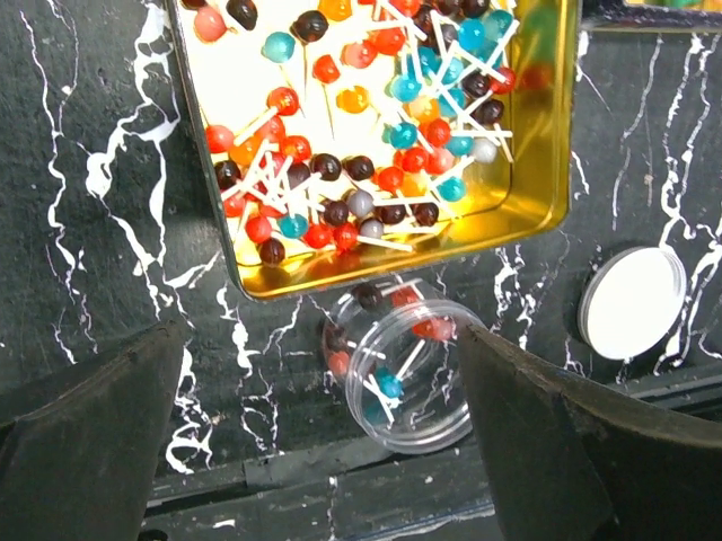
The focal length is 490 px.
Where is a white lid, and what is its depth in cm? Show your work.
Position in the image: (635, 293)
Edge pixels: (590, 344), (676, 258)
Size in pixels = √((676 - 590)² + (344 - 258)²) = 122 px
Physical size ≈ 8.8 cm
Distance from the camera = focal length × physical size / size in pixels = 490 × 8.8 / 122 = 35.3 cm
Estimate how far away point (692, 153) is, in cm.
32.3
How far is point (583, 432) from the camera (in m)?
0.078
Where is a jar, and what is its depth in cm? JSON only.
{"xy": [393, 326], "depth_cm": 24.0}
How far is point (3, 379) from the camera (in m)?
0.247
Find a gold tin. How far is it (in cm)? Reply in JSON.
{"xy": [512, 207], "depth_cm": 27.6}
